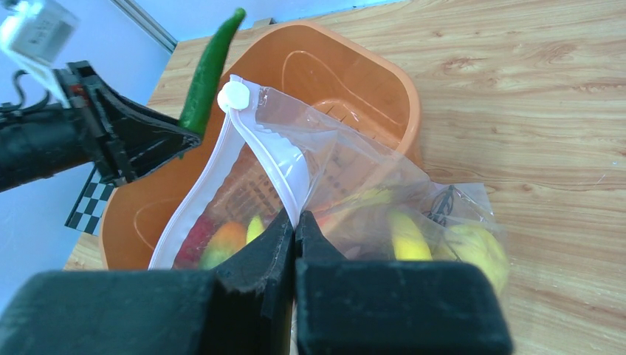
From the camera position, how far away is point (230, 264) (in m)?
0.083

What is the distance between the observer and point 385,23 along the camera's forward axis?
21.95 inches

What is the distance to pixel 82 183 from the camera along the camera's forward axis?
29.24 inches

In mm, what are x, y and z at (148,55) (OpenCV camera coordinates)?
(-445, -332, 867)

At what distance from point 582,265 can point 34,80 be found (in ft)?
3.164

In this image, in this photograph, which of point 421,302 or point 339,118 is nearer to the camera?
point 421,302

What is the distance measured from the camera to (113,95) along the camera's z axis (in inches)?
10.66

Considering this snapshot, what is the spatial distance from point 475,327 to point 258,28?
80.4cm

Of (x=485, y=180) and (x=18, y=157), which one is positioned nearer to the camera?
(x=18, y=157)

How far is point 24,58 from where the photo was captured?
0.724 feet

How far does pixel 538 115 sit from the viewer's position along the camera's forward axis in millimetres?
381

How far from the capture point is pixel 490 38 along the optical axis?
1.485 feet

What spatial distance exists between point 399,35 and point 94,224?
27.52 inches

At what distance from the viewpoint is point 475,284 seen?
3.3 cm

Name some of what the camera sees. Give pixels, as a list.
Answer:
- bag [354, 177]

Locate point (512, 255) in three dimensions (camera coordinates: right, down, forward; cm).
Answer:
(21.8, 8.6, 33.7)

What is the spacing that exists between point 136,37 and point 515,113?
35.15 inches

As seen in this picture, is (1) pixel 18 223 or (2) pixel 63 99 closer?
(2) pixel 63 99
